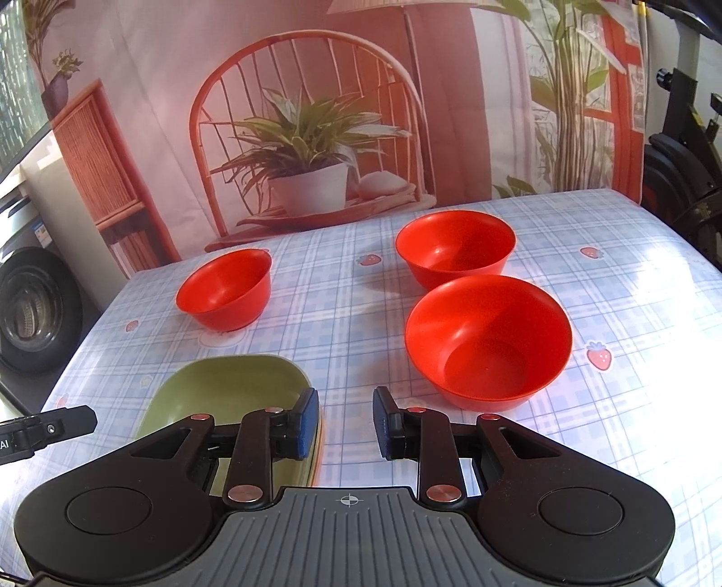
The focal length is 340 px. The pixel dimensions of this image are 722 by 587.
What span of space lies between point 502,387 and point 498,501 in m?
0.200

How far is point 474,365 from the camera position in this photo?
249mm

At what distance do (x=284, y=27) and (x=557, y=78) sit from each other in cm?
47.0

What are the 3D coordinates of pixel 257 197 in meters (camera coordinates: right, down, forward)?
(-0.166, -0.218, 0.589)

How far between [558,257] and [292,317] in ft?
1.001

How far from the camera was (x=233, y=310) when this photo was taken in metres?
0.325

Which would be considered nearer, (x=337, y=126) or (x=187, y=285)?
(x=187, y=285)

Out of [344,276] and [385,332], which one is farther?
[344,276]

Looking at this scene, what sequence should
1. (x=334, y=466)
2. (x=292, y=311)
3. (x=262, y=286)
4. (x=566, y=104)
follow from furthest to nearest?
(x=566, y=104) → (x=292, y=311) → (x=262, y=286) → (x=334, y=466)

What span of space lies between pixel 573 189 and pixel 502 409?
1.923ft

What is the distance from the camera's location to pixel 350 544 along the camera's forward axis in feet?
0.145

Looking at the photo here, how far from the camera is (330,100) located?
1.537 ft

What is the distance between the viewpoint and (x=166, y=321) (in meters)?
0.416

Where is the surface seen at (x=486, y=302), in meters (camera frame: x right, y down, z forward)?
(0.114, -0.010, 0.259)

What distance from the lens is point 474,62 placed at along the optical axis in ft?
1.340

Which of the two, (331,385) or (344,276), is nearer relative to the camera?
(331,385)

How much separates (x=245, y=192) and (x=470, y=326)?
489 millimetres

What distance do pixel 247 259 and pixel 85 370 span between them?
0.981 ft

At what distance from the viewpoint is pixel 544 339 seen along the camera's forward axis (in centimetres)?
21.6

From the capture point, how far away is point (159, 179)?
0.552 metres

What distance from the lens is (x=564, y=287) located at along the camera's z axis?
0.943 feet

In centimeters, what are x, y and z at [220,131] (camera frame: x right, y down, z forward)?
(-21.9, -32.0, 49.9)

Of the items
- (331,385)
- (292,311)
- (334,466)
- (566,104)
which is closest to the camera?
(334,466)
